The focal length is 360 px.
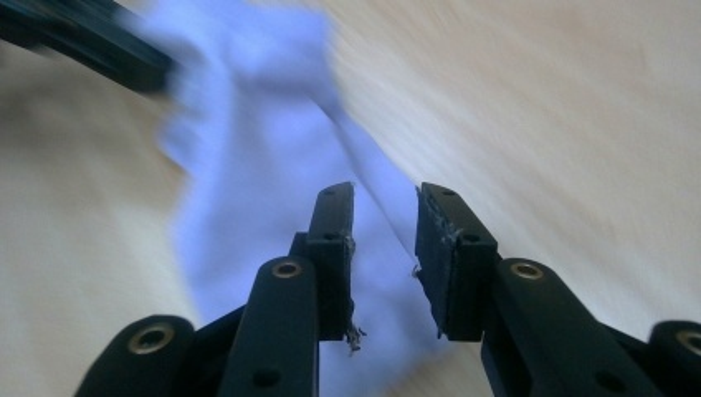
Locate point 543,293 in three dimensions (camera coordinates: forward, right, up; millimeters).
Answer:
(63, 34, -17)

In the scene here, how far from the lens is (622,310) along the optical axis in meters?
0.146

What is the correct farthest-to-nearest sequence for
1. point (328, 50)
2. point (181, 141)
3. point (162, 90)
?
1. point (328, 50)
2. point (181, 141)
3. point (162, 90)

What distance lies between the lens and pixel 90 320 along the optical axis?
0.540 feet

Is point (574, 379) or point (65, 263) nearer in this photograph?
point (574, 379)

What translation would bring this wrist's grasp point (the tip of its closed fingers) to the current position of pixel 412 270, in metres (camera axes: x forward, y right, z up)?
(0.044, 0.018, -0.025)

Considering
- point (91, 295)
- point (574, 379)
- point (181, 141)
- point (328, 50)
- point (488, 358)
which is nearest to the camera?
point (574, 379)

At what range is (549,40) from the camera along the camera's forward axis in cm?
20.4

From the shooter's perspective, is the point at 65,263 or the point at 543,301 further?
the point at 65,263

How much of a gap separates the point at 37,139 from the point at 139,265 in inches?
4.44

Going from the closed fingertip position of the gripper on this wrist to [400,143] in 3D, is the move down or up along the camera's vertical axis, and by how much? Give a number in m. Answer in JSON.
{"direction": "up", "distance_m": 0.035}

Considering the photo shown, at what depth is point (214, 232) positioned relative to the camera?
6.71 inches

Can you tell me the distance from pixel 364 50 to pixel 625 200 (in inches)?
6.15

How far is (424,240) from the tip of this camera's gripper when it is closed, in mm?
19

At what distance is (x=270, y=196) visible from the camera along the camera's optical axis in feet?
0.581

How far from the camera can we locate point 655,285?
0.148 metres

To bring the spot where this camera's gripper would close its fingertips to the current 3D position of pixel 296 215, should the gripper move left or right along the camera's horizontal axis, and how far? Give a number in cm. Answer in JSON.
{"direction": "left", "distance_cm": 3.4}

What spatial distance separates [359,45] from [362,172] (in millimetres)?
88

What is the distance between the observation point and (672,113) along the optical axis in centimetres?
17.9

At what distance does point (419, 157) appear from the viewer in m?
0.182

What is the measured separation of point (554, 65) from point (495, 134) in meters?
0.058

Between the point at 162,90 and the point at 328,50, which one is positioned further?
the point at 328,50

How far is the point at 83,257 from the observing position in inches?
6.99

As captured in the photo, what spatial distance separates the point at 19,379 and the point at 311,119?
0.576 ft

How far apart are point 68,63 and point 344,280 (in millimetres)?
264

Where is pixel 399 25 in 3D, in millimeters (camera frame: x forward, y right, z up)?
(219, 30, 106)

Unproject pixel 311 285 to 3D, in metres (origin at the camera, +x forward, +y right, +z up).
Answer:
(0.067, -0.007, -0.016)
